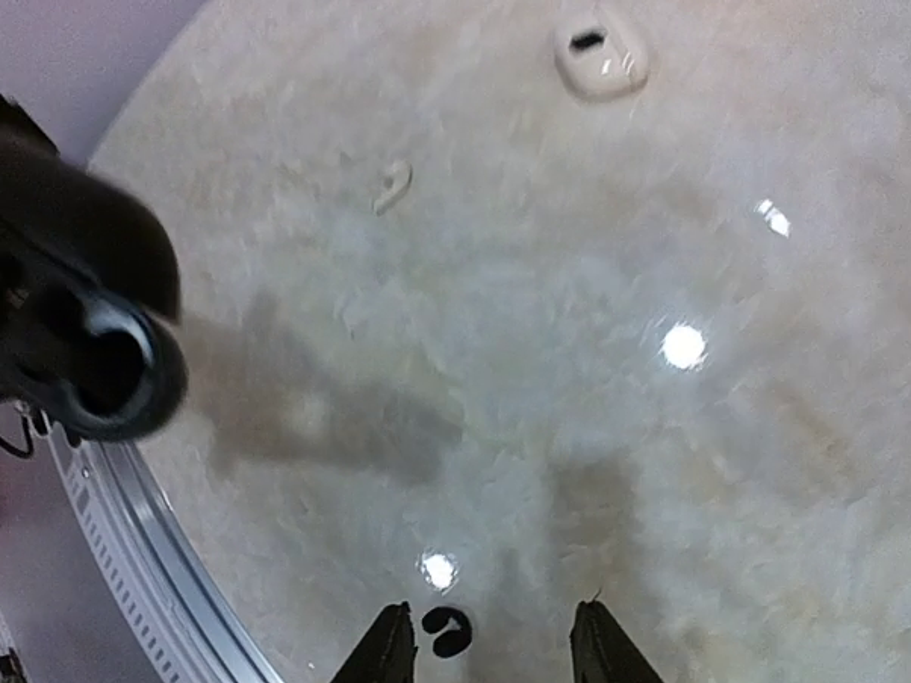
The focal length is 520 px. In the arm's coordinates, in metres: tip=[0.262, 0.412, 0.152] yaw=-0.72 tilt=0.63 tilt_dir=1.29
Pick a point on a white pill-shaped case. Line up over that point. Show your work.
White pill-shaped case: at (601, 58)
Where the gripper would land: (584, 511)
Gap right in the picture ≈ 0.027 m
Gap up in the picture ≈ 0.221 m
Picture right, in the arm's axes = (cos(yaw), sin(yaw)) = (cos(-0.72), sin(-0.72)) = (0.752, -0.659)
Picture up, in the arm's axes = (-sin(yaw), cos(yaw)) = (0.659, 0.752)
Move = gap right * picture right + gap up * picture up = 0.027 * (0.752, -0.659) + 0.221 * (0.659, 0.752) = (0.166, 0.148) m
New position = tip + move = (0.262, 0.412) + (0.166, 0.148) = (0.428, 0.560) m
Length of the move = sqrt(0.166^2 + 0.148^2) = 0.222 m
Lined up before the move (within 0.02 m)? 0.222 >= 0.02, so no
